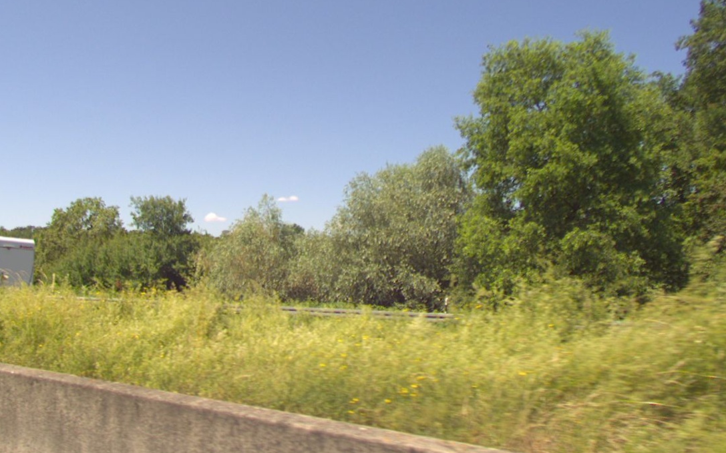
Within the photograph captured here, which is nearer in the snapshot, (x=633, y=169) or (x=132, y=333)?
(x=132, y=333)

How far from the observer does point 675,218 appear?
28408 mm

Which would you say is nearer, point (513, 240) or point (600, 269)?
point (600, 269)

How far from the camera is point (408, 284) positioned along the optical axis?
34.6m

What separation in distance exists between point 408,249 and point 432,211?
7.74ft

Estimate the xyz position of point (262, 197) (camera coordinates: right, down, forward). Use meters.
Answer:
(-6.02, -1.68, 39.37)

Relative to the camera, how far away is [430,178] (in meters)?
37.8

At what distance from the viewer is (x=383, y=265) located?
1434 inches

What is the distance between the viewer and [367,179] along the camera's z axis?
37.9 m

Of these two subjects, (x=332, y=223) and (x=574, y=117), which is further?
(x=332, y=223)

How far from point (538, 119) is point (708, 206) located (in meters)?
13.5

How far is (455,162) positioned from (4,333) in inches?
1074

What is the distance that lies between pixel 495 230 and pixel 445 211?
267 inches

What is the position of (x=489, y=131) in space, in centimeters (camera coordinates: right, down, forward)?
(532, -393, 3027)

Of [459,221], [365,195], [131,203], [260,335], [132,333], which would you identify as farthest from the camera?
[131,203]

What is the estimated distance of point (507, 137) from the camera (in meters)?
28.5

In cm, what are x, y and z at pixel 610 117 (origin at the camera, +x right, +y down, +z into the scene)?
(958, -412, 2857)

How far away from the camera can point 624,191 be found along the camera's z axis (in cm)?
2763

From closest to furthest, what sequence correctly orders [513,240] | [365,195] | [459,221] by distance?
[513,240]
[459,221]
[365,195]

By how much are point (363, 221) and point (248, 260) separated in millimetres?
6799

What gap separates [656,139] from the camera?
31.6m

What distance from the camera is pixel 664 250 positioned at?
93.7 feet

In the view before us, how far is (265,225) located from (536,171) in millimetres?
16823
